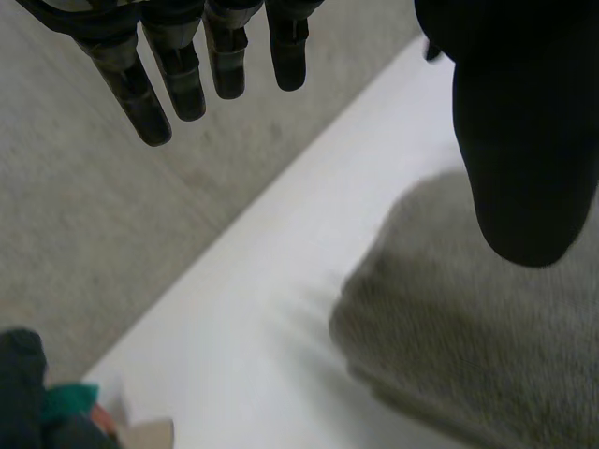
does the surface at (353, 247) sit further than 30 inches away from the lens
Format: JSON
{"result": false}
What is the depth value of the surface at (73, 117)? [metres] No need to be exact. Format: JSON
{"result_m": 0.56}
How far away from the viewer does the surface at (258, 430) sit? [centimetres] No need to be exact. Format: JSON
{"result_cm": 27}
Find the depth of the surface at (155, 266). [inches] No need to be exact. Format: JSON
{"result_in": 25}
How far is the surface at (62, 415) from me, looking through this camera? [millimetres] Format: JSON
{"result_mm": 294}
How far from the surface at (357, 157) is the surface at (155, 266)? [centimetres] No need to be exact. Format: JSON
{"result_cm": 40}
